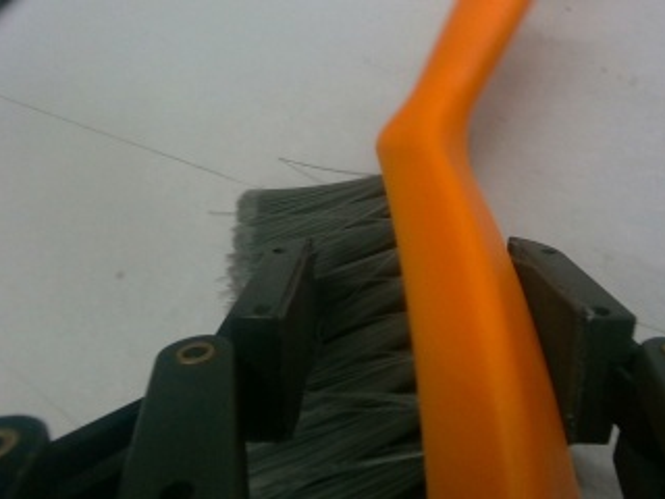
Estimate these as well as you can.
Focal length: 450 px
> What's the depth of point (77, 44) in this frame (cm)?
23.8
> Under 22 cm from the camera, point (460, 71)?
Yes
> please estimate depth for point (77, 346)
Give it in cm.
16.0
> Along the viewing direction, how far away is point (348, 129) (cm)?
15.7
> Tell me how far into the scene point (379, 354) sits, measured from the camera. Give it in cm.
10.0
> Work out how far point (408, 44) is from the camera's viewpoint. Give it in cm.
16.3
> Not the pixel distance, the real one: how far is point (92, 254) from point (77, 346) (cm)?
3.4
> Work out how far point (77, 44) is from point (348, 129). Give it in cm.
16.9
